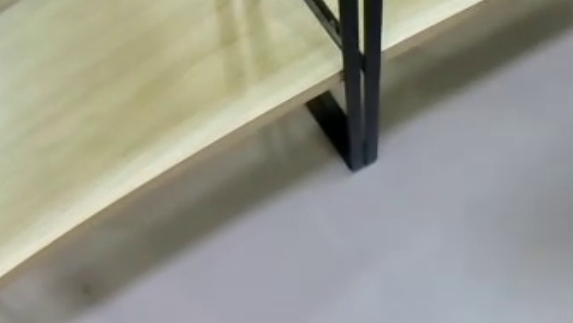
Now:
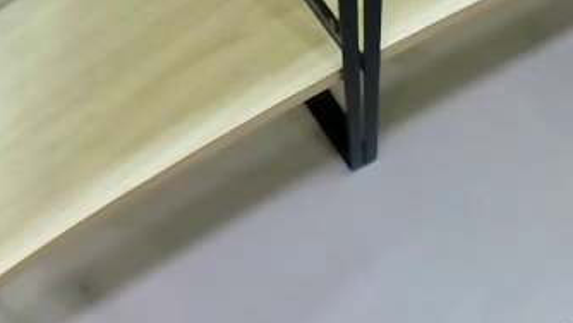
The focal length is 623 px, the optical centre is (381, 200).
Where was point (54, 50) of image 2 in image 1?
[55, 51]
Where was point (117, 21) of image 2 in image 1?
[118, 22]
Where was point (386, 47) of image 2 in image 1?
[387, 48]
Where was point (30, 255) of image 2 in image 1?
[31, 255]
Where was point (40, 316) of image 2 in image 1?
[41, 317]
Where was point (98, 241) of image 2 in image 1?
[99, 242]
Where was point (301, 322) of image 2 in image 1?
[301, 322]
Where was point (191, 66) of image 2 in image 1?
[192, 67]
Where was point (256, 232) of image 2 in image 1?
[257, 233]
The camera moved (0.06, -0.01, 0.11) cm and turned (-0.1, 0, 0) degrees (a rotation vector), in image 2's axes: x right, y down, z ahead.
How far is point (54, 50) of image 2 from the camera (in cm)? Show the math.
Same point in image 1: (55, 51)
Lens distortion: too large to triangulate
Estimated depth ≈ 35.7 cm
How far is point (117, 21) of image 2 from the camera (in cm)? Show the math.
Same point in image 1: (118, 22)
Lens distortion: too large to triangulate
Estimated depth ≈ 36.3 cm
